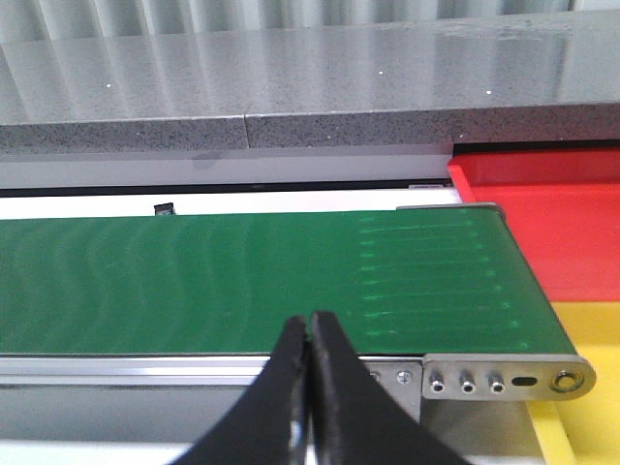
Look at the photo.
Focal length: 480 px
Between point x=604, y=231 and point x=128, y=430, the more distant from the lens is point x=604, y=231.
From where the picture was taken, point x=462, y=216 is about 35.1 centimeters away.
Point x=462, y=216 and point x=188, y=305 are 20.4 centimeters apart.
